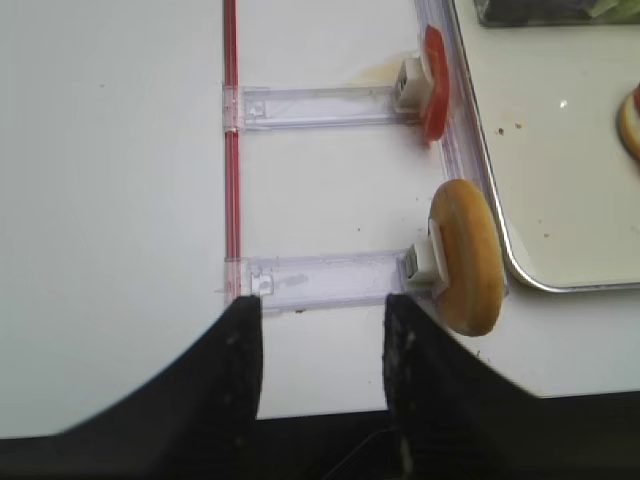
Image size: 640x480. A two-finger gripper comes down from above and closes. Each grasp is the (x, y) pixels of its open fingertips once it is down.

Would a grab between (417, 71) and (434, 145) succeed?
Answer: No

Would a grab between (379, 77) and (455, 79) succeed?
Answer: Yes

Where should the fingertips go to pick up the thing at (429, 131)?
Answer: [[385, 88], [451, 89]]

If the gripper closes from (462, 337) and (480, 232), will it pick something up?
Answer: No

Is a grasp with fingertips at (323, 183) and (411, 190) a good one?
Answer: No

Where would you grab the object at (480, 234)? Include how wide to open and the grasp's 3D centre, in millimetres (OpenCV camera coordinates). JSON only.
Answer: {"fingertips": [[419, 238], [506, 235]], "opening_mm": 51, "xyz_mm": [82, 11, 284]}

